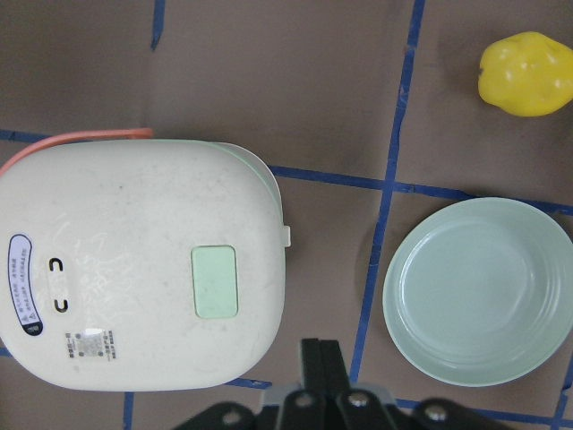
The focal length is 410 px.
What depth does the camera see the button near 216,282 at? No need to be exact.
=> Approximately 24 cm
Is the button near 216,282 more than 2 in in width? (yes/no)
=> No
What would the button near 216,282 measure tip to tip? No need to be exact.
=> Approximately 4 cm
